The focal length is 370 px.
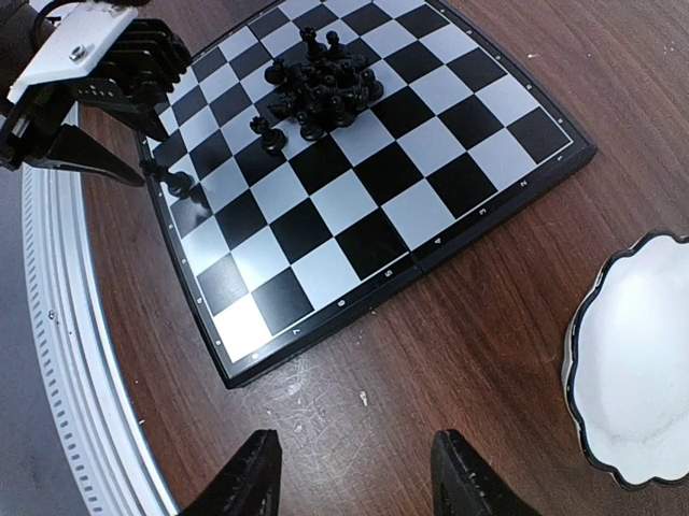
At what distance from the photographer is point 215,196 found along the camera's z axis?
0.242 meters

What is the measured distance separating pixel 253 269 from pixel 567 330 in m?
0.194

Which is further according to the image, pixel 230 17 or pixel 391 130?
pixel 230 17

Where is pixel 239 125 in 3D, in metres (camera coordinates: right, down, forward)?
(-0.082, -0.096, 0.251)

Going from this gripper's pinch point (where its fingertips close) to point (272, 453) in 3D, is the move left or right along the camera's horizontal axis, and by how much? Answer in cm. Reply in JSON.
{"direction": "left", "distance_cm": 2.1}

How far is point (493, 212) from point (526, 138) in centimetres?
5.6

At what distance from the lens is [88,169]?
0.531ft

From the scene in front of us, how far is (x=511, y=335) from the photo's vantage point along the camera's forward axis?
7.73 inches

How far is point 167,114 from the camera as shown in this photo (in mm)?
275

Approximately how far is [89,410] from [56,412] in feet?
0.203

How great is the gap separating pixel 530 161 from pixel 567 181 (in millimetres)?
34

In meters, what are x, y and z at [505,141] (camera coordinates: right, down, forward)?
(0.095, -0.070, 0.204)

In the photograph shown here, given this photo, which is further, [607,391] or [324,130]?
[324,130]

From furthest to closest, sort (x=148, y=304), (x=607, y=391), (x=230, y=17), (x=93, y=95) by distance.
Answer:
(x=230, y=17) > (x=148, y=304) > (x=607, y=391) > (x=93, y=95)

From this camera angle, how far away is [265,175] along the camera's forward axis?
0.774ft

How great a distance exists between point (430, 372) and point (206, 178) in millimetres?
200

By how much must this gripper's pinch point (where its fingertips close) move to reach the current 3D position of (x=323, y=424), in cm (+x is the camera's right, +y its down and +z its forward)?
(-1.8, 5.1, 11.9)

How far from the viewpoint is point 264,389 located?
0.733 ft

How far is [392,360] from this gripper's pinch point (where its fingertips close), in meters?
0.120

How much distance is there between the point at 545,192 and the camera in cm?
20.2

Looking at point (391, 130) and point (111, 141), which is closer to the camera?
point (391, 130)

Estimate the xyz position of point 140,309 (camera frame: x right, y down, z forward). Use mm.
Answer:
(-169, 44, 260)

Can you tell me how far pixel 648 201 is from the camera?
0.188 meters

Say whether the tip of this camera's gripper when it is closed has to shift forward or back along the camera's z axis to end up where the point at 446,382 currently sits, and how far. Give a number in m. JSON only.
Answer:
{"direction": "forward", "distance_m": 0.108}

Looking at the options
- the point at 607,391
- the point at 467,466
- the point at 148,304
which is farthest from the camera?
the point at 148,304

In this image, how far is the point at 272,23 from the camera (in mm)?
271

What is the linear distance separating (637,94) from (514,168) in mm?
144
